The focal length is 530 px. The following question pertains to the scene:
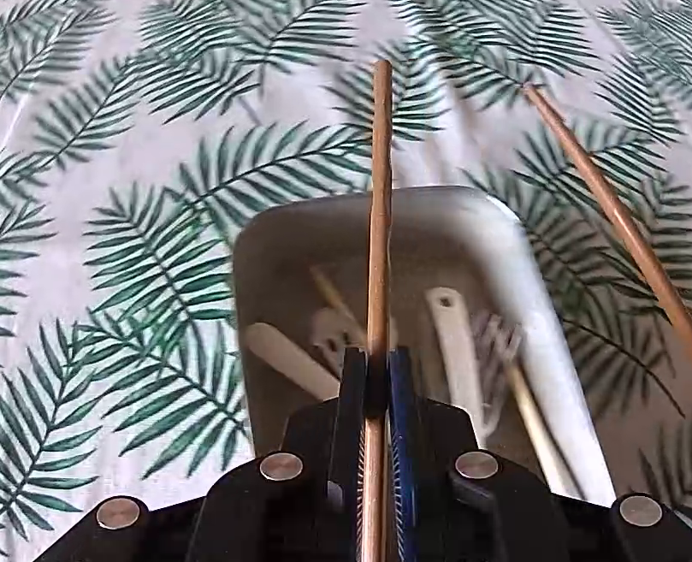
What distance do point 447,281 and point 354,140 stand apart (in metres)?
0.105

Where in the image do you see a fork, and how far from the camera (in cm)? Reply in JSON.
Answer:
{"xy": [497, 335], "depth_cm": 22.9}

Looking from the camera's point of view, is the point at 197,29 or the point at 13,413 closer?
the point at 13,413

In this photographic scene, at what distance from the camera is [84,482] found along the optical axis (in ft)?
0.664

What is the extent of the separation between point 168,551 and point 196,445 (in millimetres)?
151

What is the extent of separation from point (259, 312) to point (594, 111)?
0.275 meters

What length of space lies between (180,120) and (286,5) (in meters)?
0.144

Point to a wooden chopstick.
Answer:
(378, 207)

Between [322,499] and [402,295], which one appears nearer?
[322,499]

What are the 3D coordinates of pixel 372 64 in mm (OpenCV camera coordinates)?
(17, -148, 339)

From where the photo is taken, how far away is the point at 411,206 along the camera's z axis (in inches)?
8.89

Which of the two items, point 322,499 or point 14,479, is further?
point 14,479

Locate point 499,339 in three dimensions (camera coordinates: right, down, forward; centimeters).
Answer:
(6.8, 2.7, 22.8)

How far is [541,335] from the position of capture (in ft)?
0.661

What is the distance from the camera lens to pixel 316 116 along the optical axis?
1.021 feet

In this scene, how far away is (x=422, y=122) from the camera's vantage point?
1.029 ft

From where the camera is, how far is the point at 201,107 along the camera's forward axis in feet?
1.023

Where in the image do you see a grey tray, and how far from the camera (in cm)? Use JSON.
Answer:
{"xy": [285, 266], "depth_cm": 23.8}

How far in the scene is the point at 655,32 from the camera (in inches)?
15.80

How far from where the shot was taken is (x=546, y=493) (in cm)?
7.3
